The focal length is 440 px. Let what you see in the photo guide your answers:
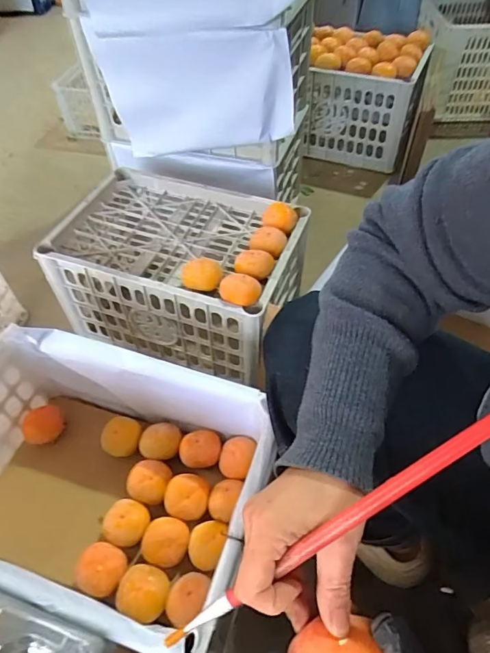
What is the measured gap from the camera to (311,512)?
264mm

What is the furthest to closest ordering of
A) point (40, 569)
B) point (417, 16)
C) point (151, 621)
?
point (417, 16), point (40, 569), point (151, 621)

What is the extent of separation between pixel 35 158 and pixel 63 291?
0.926 m

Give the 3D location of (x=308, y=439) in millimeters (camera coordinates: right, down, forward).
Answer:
(43, 76, 297)

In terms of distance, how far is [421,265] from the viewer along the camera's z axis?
32.7 cm

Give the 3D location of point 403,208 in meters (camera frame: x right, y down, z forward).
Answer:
(0.120, -0.090, 0.334)

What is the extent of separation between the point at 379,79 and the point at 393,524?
1154 millimetres

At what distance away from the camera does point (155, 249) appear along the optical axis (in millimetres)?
807

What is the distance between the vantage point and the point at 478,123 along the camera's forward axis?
1483 millimetres

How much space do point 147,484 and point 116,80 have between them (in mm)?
780

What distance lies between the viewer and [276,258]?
2.517 feet

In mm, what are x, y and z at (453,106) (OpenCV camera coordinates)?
(683, -722, 1441)

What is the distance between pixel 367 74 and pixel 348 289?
1084 millimetres

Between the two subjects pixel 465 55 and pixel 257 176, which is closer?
pixel 257 176

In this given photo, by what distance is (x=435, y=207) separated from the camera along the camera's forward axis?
310 mm

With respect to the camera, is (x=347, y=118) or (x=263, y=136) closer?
(x=263, y=136)

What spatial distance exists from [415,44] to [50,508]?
4.797 ft

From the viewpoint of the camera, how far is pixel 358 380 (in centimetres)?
30.8

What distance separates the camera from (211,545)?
0.556 metres

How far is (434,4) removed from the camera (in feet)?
5.206

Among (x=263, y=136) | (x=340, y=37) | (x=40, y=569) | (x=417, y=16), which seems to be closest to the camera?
(x=40, y=569)

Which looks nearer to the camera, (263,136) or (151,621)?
(151,621)

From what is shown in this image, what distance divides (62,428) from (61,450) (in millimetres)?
34
